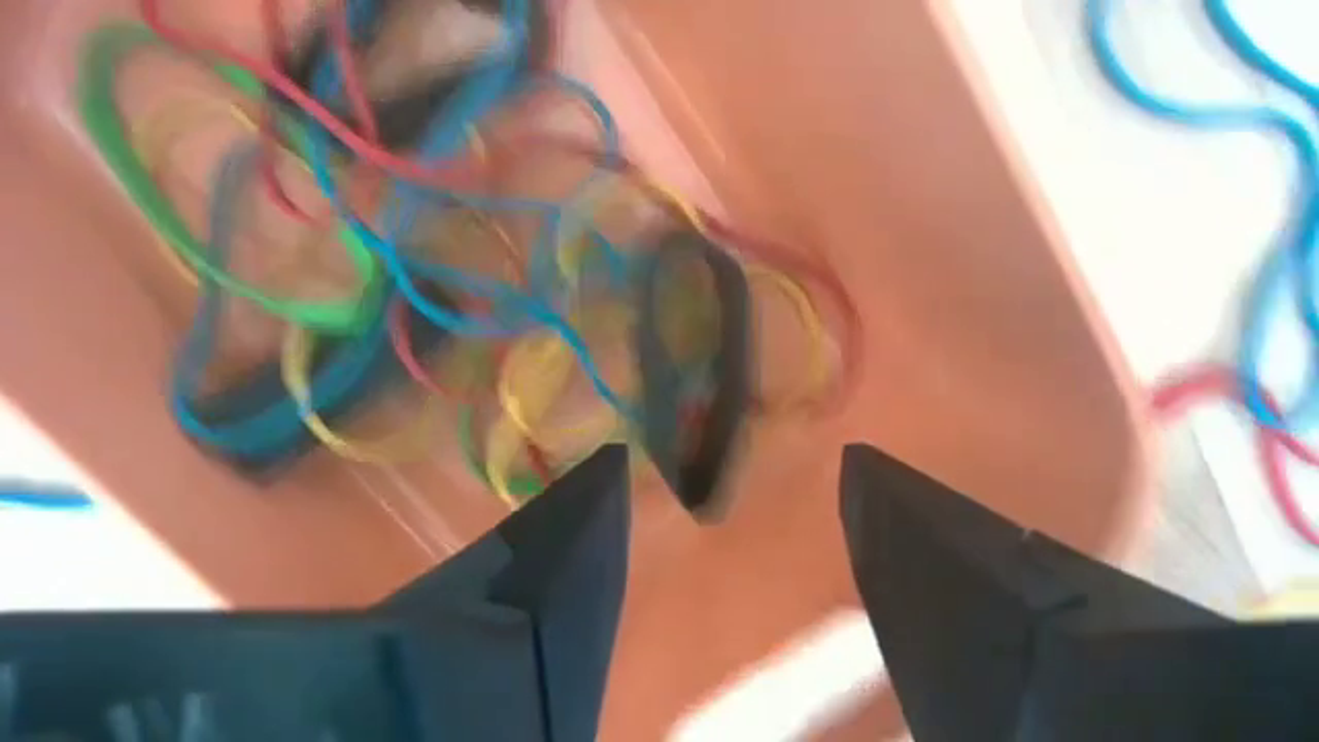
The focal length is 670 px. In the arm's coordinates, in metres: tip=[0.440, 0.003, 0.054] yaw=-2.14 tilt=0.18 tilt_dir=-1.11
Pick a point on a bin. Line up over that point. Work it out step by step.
Bin: pixel (804, 110)
Spot straight below the gripper: (690, 420)
Gap right in the picture ≈ 0.018 m
Gap up in the picture ≈ 0.061 m
Picture right, in the arm's axes = (cos(yaw), sin(yaw)) = (cos(-2.14), sin(-2.14)) = (-0.539, -0.842)
Picture up, in the arm's axes = (-sin(yaw), cos(yaw)) = (0.842, -0.539)
Move = gap right · picture right + gap up · picture up = 0.018 · (-0.539, -0.842) + 0.061 · (0.842, -0.539) = (0.042, -0.048) m
New position = tip + move = (0.440, 0.003) + (0.042, -0.048) = (0.482, -0.045) m
Length of the move = √(0.042² + (-0.048)²) = 0.064 m
Lined up before moving (within 0.02 m)? 0.064 ≥ 0.02, so no
